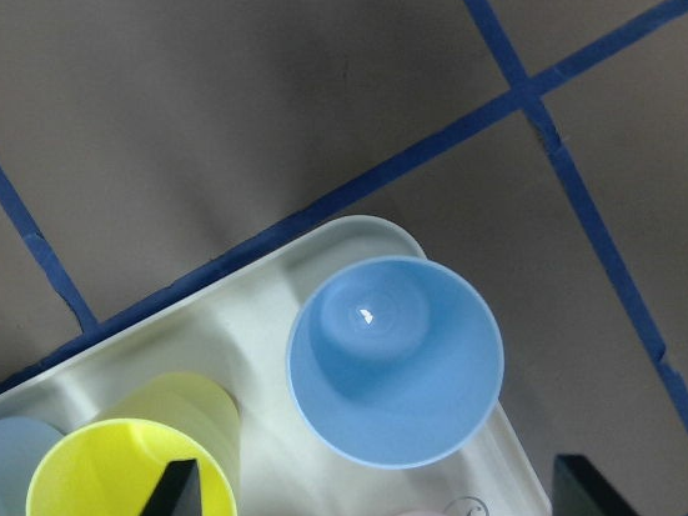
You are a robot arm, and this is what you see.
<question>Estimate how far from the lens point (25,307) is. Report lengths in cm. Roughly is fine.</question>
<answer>about 28 cm</answer>
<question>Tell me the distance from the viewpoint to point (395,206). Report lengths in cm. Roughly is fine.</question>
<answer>about 28 cm</answer>
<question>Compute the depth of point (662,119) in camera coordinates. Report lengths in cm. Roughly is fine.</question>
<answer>about 28 cm</answer>
